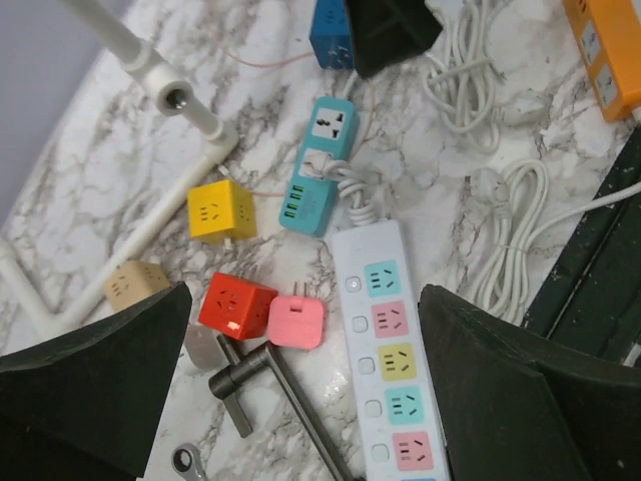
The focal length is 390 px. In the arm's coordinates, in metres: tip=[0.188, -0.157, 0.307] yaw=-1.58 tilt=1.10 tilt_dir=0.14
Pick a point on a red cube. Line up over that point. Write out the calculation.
Red cube: at (238, 303)
Spot straight below the gripper: (391, 313)
Gap right in the image ≈ -0.157 m
Gap up in the image ≈ 0.013 m
Image right, in the arm's axes = (cos(yaw), sin(yaw)) = (cos(-1.58), sin(-1.58)) = (-0.009, -1.000)
Image up, in the arm's axes = (-sin(yaw), cos(yaw)) = (1.000, -0.009)
Move = gap right × image right + gap up × image up = -0.157 × (-0.009, -1.000) + 0.013 × (1.000, -0.009) = (0.014, 0.157) m
New position = tip + move = (0.188, -0.157) + (0.014, 0.157) = (0.202, 0.000) m
Distance to move = √(0.014² + 0.157²) = 0.158 m
Lined up before the move (within 0.02 m)? 0.158 ≥ 0.02, so no
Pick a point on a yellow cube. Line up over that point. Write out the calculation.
Yellow cube: at (221, 211)
Spot straight below the gripper: (391, 313)
Gap right in the image ≈ -0.182 m
Gap up in the image ≈ 0.114 m
Image right, in the arm's axes = (cos(yaw), sin(yaw)) = (cos(-1.58), sin(-1.58)) = (-0.009, -1.000)
Image up, in the arm's axes = (-sin(yaw), cos(yaw)) = (1.000, -0.009)
Move = gap right × image right + gap up × image up = -0.182 × (-0.009, -1.000) + 0.114 × (1.000, -0.009) = (0.116, 0.181) m
New position = tip + move = (0.188, -0.157) + (0.116, 0.181) = (0.304, 0.024) m
Distance to move = √(0.116² + 0.181²) = 0.215 m
Lined up before the move (within 0.02 m)? 0.215 ≥ 0.02, so no
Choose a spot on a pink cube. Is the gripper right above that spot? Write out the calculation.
Pink cube: at (296, 322)
Spot straight below the gripper: (391, 313)
Gap right in the image ≈ -0.108 m
Gap up in the image ≈ -0.008 m
Image right, in the arm's axes = (cos(yaw), sin(yaw)) = (cos(-1.58), sin(-1.58)) = (-0.009, -1.000)
Image up, in the arm's axes = (-sin(yaw), cos(yaw)) = (1.000, -0.009)
Move = gap right × image right + gap up × image up = -0.108 × (-0.009, -1.000) + (-0.008) × (1.000, -0.009) = (-0.007, 0.108) m
New position = tip + move = (0.188, -0.157) + (-0.007, 0.108) = (0.181, -0.049) m
Distance to move = √((-0.007)² + 0.108²) = 0.108 m
Lined up (within 0.02 m)? 0.108 ≥ 0.02, so no
